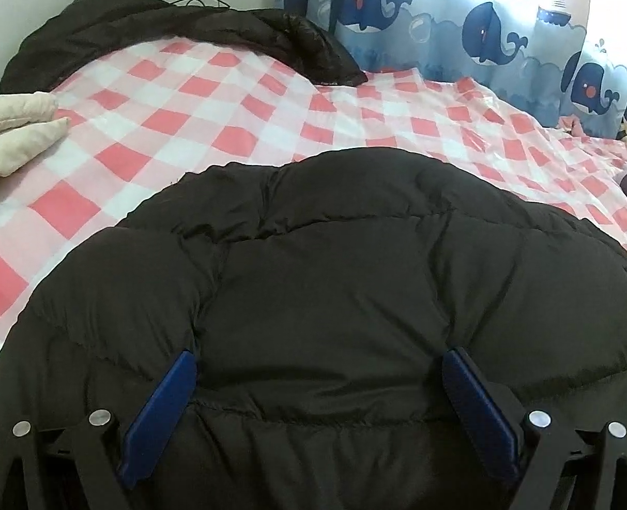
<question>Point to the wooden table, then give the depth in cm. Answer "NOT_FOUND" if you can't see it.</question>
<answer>NOT_FOUND</answer>
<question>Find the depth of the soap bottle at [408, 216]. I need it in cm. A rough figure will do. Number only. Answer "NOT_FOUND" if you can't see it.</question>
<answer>NOT_FOUND</answer>
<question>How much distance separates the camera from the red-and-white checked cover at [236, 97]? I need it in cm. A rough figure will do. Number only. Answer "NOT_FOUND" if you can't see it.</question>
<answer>45</answer>
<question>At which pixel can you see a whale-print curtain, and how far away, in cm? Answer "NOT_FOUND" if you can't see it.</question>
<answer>[474, 24], 68 cm</answer>
